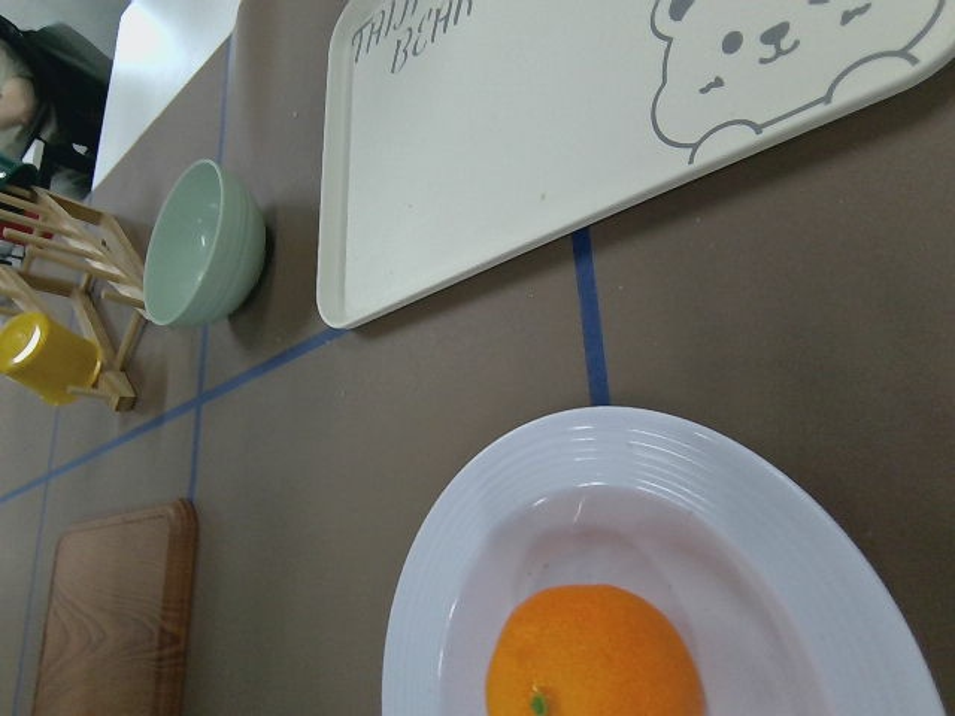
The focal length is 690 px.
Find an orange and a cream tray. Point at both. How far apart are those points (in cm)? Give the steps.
Orange: at (594, 654), depth ≈ 22.0 cm
Cream tray: at (524, 134), depth ≈ 37.2 cm
Gap across the image ≈ 21.5 cm
Depth gap = 37.2 - 22.0 = 15.2 cm
Total distance = √(gap across the image² + depth gap²) = √(21.5² + 15.2²) = 26.3 cm
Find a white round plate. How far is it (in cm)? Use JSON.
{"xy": [448, 567], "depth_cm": 30.4}
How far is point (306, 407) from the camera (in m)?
0.469
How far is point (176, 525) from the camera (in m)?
0.539
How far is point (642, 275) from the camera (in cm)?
30.4
